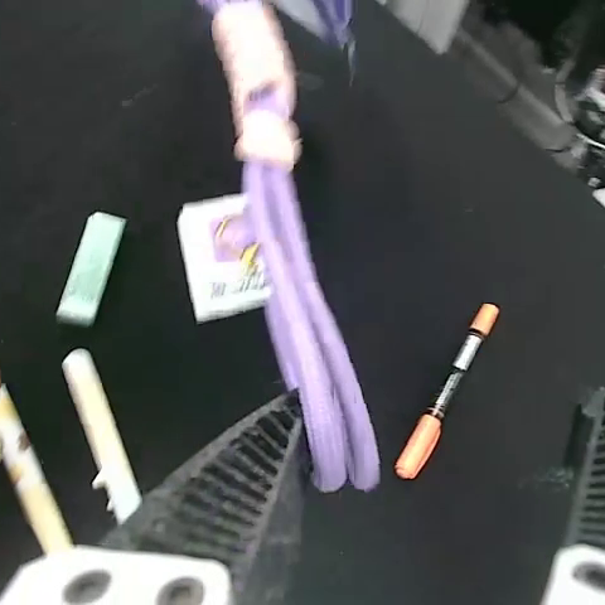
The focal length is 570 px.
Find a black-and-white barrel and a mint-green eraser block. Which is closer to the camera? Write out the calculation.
Black-and-white barrel: at (450, 392), depth ≈ 36.2 cm
Mint-green eraser block: at (92, 265), depth ≈ 30.6 cm
Compare the depths: 30.6 < 36.2
Closer to the camera: mint-green eraser block
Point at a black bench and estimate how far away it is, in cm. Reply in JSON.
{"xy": [511, 189], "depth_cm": 44.1}
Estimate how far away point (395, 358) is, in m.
0.365
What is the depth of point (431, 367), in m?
0.371
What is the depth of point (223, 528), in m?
0.087
